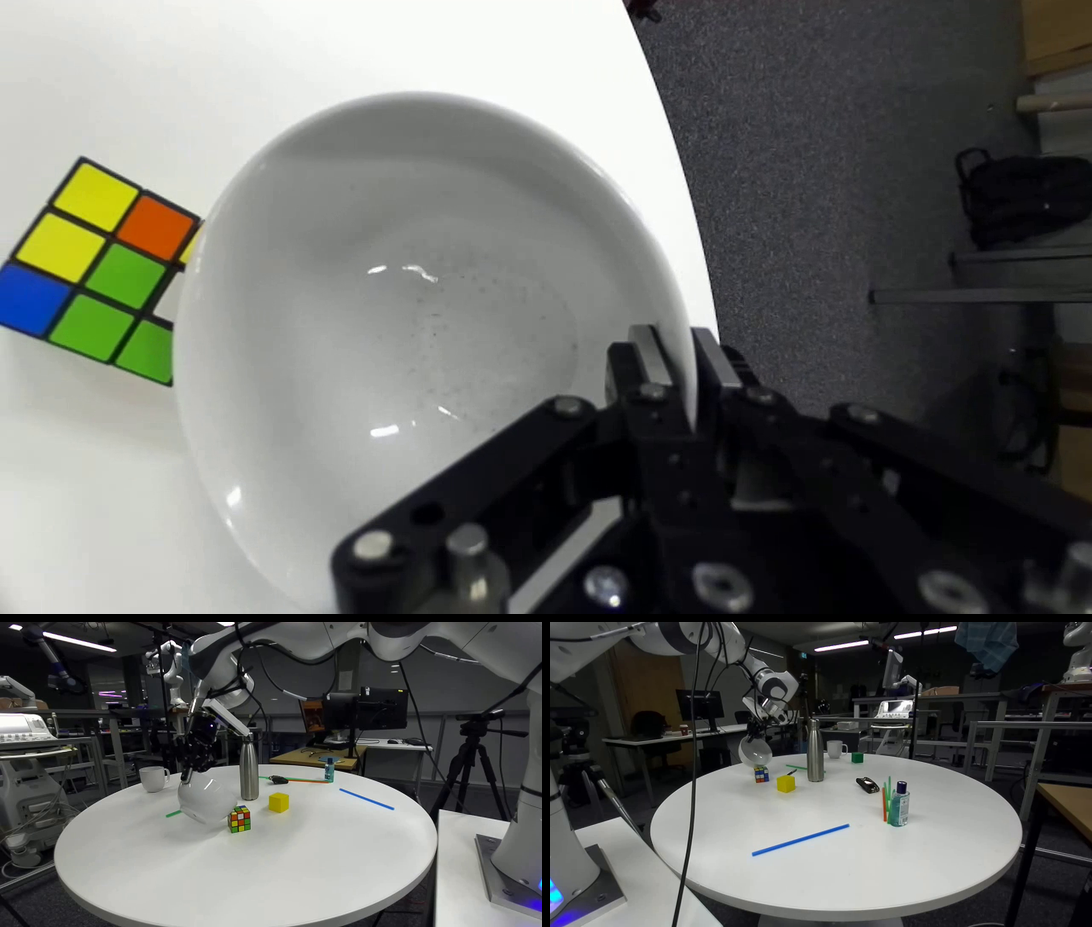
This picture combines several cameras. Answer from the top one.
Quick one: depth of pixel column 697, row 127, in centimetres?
Its depth is about 152.0 centimetres.
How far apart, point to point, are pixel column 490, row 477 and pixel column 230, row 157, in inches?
I'd say 8.3 inches.
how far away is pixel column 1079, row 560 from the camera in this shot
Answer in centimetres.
The depth is 8.5 centimetres.
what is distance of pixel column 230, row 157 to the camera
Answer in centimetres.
Its depth is about 24.5 centimetres.
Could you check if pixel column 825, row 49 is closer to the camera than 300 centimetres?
yes
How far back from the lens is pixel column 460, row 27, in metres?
Close to 0.304 metres.
